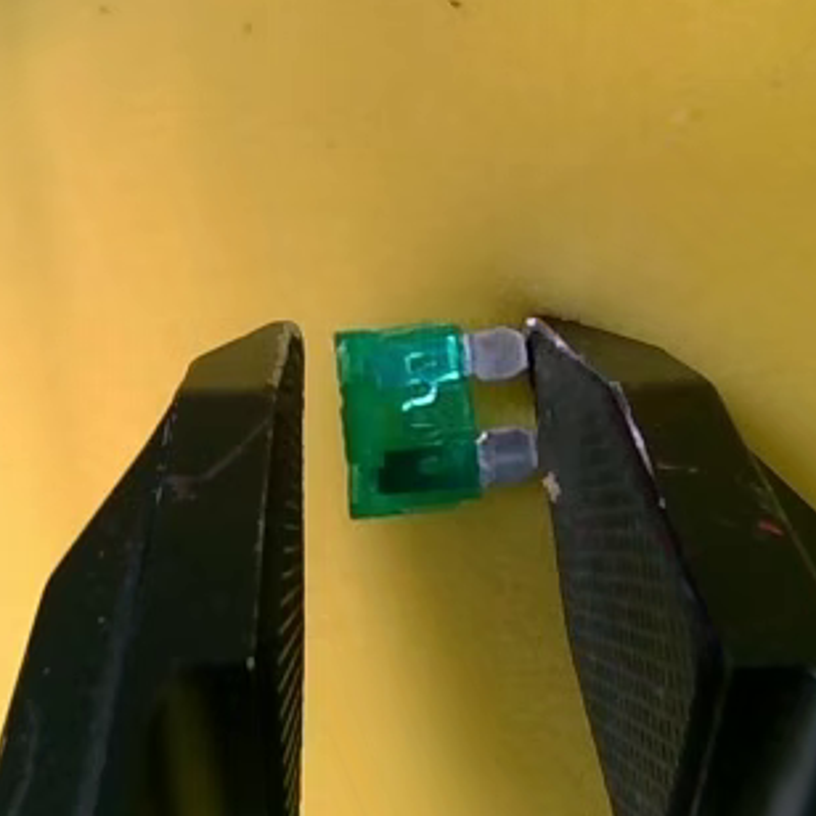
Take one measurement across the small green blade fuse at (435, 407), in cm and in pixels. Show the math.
Actual size ≈ 1.7 cm
Opposite edges: (427, 324), (445, 505)
Apparent size = sqrt((445 - 427)^2 + (505 - 324)^2) = 182 px
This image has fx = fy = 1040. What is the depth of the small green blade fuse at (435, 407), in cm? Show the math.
Distance from the camera = focal length * actual size / apparent size = 1040 * 1.7 / 182 = 9.7 cm
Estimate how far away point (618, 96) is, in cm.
8.7
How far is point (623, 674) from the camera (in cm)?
7.4
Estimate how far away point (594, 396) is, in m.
0.080
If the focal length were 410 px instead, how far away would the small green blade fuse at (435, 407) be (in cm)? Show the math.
Distance from the camera = focal length * actual size / apparent size = 410 * 1.7 / 182 = 3.8 cm
